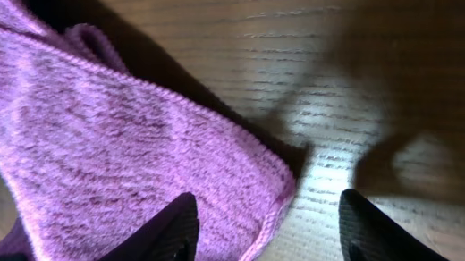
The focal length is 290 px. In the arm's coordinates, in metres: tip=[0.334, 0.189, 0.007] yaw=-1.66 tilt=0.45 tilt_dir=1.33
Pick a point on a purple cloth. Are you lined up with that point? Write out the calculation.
Purple cloth: at (105, 145)
Spot straight below the gripper: (274, 196)
Offset right in the picture ≈ -0.068 m
Offset up in the picture ≈ 0.011 m
Picture right, in the arm's axes = (cos(yaw), sin(yaw)) = (cos(-1.66), sin(-1.66)) = (-0.089, -0.996)
Picture up, in the arm's axes = (-sin(yaw), cos(yaw)) = (0.996, -0.089)
Move = offset right × picture right + offset up × picture up = -0.068 × (-0.089, -0.996) + 0.011 × (0.996, -0.089) = (0.017, 0.067) m
Target = tip + move = (0.334, 0.189) + (0.017, 0.067) = (0.351, 0.256) m
Distance to move = √(0.017² + 0.067²) = 0.069 m
Lined up (within 0.02 m)? 0.069 ≥ 0.02, so no
